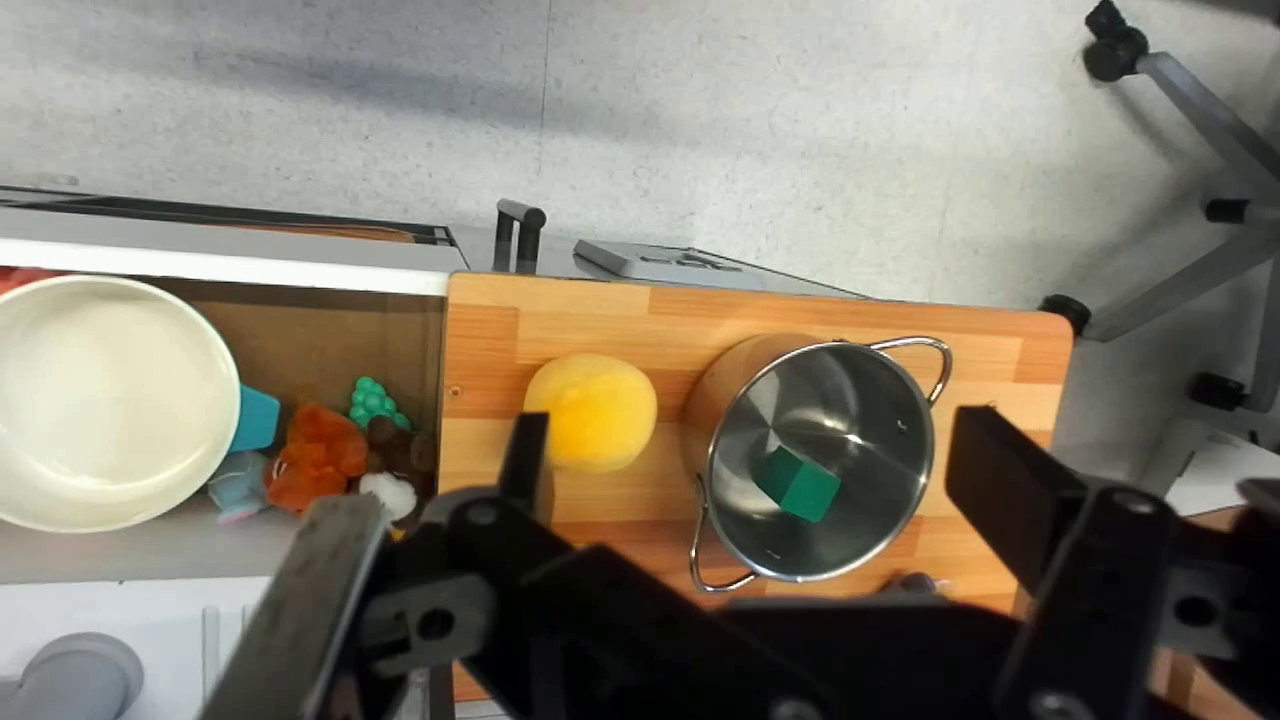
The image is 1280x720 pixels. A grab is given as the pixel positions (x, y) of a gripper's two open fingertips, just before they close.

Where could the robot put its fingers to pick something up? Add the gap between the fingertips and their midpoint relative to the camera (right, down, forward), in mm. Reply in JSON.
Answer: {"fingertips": [[771, 300], [774, 396]], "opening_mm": 53, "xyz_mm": [72, -6, 394]}

